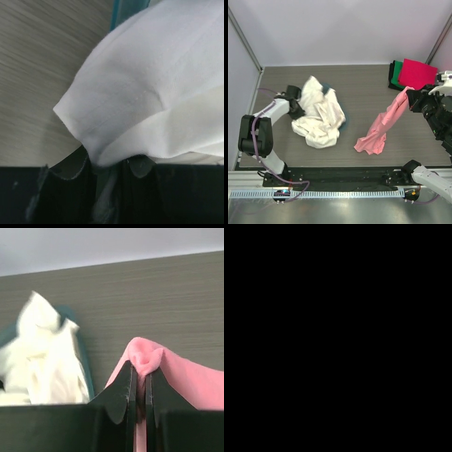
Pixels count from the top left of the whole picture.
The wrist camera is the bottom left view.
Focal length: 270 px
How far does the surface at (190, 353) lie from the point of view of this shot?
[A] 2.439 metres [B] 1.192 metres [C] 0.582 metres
C
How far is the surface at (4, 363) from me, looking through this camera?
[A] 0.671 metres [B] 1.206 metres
A
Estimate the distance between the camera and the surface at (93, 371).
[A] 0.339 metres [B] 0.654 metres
B
